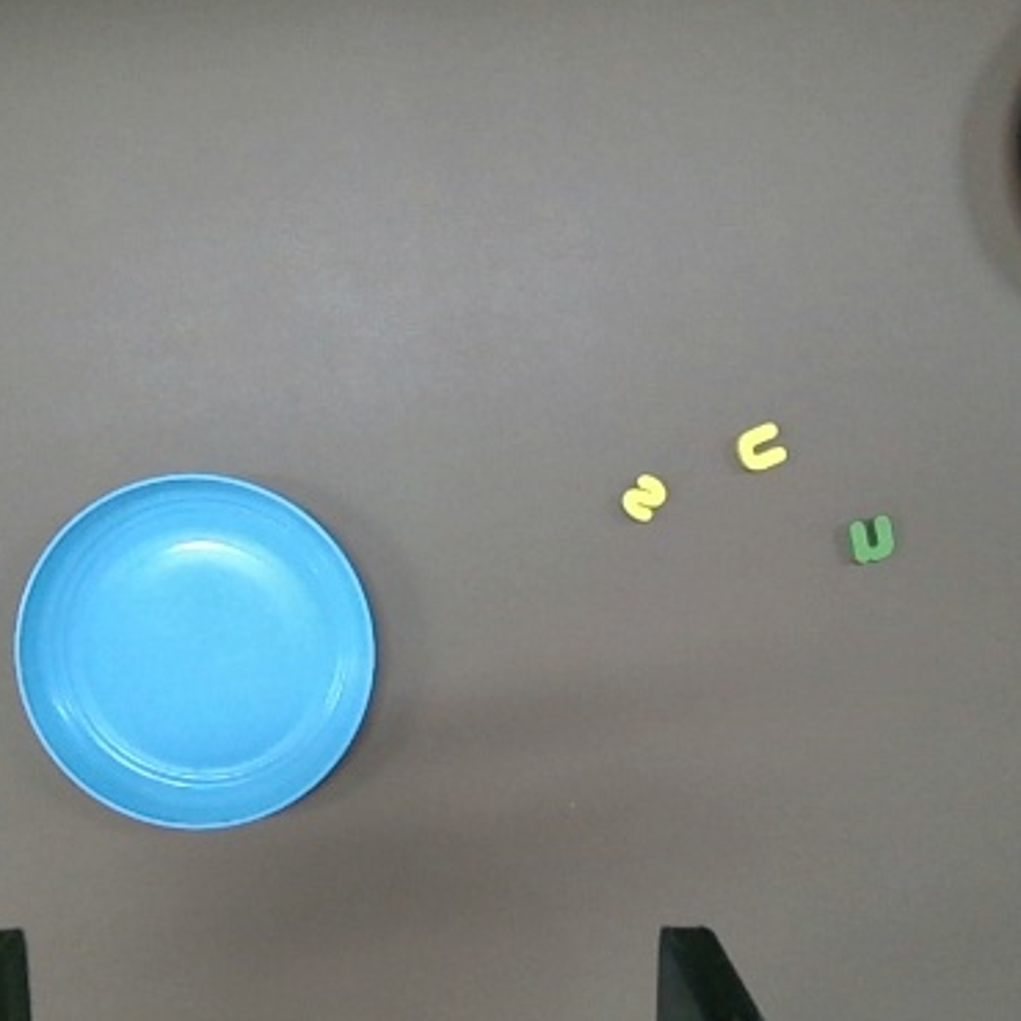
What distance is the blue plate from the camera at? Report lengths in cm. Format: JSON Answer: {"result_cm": 60.6}
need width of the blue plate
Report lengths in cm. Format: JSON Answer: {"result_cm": 19.7}
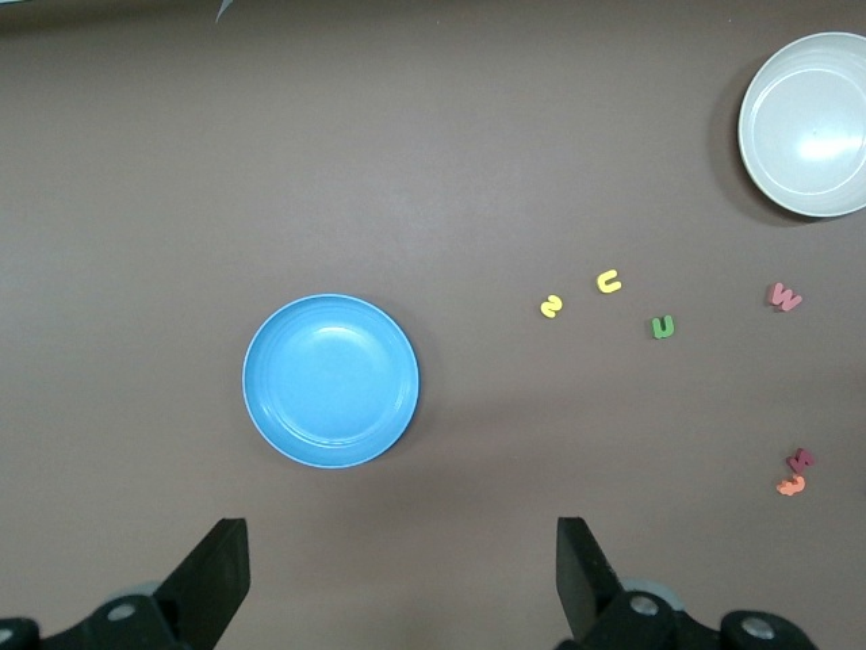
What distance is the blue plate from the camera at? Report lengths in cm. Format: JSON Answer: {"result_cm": 60.5}
